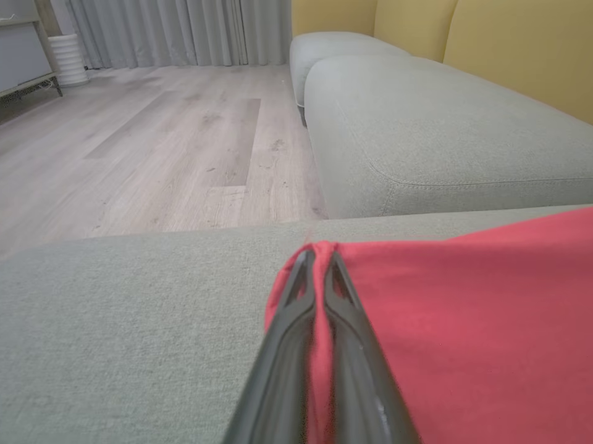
How far is the wooden floor located at x=109, y=154 from where the picture was taken? Measure in cm.
Answer:
Around 137 centimetres
Please compare the spot at pixel x=308, y=43 and the spot at pixel x=50, y=382 and say which is nearer to the camera.
Answer:
The spot at pixel x=50, y=382
Let me know the depth of the spot at pixel x=55, y=63. Measure in cm.
Answer:
Around 219 centimetres
From the camera, how far is the spot at pixel x=152, y=190? Measure in cm.
Answer:
Around 110 centimetres
Tell me how far into the scene the spot at pixel x=331, y=156 sits, measured from the camera. Measure in cm.
Answer:
Around 68 centimetres
Is the spot at pixel x=89, y=94 farther from the camera than the spot at pixel x=99, y=43, or is it the other way around?
Answer:
The spot at pixel x=99, y=43
how far the spot at pixel x=55, y=63 from the wooden floor located at x=109, y=154
Measure in cm.
Answer:
Around 145 centimetres
How far is it from the spot at pixel x=308, y=43 over to the spot at pixel x=50, y=382? Measure in cm.
Answer:
Around 185 centimetres
